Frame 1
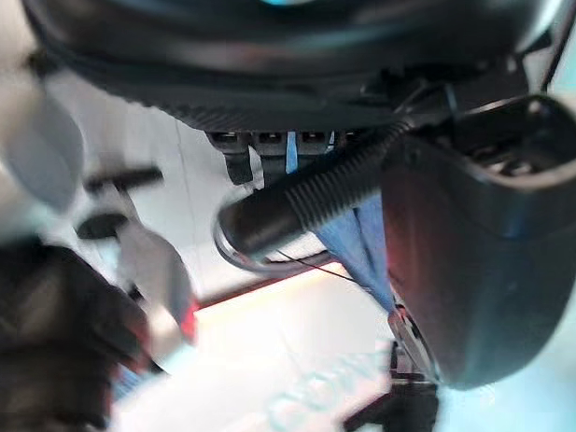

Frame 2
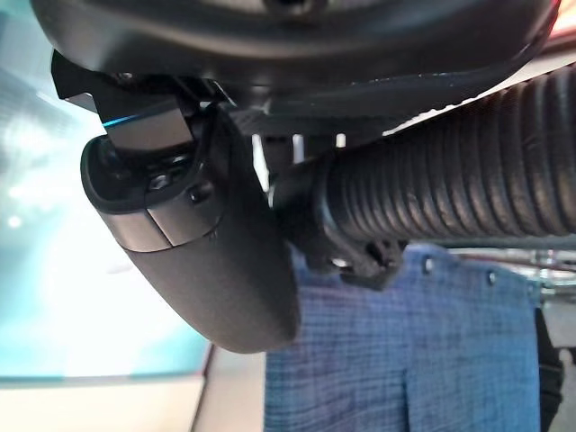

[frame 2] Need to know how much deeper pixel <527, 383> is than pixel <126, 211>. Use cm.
Around 20.9 centimetres deeper.
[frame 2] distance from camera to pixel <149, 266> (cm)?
Estimated at 7.0 centimetres.
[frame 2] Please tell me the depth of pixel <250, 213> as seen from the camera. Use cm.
The camera is 7.2 centimetres from pixel <250, 213>.
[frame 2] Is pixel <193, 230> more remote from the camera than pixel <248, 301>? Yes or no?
No
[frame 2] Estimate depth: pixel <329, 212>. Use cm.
Around 8.2 centimetres.
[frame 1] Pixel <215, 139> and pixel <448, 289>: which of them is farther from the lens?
Probably pixel <215, 139>.
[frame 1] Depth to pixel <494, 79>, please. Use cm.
Around 5.0 centimetres.
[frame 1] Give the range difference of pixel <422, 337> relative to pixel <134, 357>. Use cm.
About -16.9 centimetres.
